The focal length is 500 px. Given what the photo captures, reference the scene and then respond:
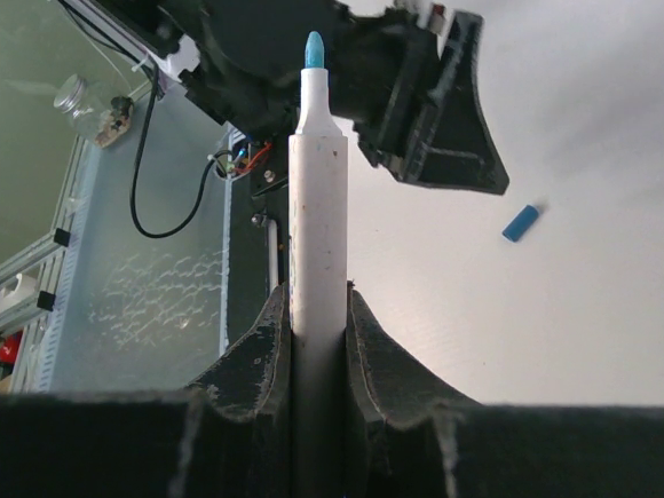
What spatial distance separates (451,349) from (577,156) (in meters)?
0.18

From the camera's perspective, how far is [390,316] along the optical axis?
0.43m

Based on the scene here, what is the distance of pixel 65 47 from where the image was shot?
1478mm

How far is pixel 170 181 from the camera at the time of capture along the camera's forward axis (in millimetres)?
731

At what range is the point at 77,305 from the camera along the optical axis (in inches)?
28.96

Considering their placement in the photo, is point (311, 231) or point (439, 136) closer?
point (311, 231)

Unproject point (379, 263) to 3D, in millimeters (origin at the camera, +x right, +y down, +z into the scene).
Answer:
(44, 14, 457)

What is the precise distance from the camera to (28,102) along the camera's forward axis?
1.52 meters

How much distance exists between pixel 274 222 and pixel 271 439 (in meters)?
0.50

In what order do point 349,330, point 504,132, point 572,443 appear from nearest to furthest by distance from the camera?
point 572,443 < point 349,330 < point 504,132

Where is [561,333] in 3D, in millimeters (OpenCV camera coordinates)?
(159, 59, 343)

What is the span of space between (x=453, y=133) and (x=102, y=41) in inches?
29.62

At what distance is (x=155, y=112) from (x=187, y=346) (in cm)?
49.4

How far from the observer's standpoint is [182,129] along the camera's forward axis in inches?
30.66

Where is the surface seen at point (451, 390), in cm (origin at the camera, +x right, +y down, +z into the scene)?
(1.9, 2.3, 7.9)

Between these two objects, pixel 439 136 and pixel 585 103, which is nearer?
pixel 439 136

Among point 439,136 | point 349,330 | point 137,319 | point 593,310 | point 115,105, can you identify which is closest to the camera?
point 349,330

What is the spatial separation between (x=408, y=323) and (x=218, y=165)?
1.252 ft

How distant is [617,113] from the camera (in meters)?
0.39

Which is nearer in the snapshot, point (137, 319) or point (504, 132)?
point (504, 132)

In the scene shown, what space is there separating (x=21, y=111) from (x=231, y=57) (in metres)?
1.66

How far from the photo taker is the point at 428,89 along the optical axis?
11.00 inches

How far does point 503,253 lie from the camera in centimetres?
39.3
